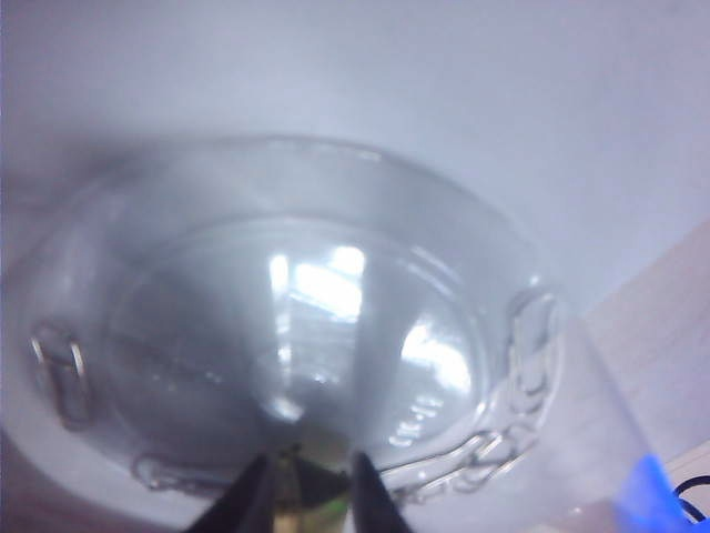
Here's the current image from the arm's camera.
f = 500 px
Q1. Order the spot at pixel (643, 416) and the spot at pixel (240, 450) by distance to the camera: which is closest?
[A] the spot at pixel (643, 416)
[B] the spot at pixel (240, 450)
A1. B

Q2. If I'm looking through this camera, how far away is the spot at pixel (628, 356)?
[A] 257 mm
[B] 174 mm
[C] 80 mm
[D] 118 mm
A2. B

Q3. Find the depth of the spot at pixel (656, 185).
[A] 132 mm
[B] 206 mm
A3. A

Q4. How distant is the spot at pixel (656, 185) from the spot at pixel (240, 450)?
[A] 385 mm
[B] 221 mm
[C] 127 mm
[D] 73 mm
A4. C

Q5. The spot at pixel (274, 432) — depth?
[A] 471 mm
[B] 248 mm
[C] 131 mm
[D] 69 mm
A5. C

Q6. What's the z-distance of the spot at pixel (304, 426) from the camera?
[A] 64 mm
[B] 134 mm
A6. B

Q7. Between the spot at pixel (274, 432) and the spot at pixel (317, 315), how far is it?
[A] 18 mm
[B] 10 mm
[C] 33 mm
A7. C

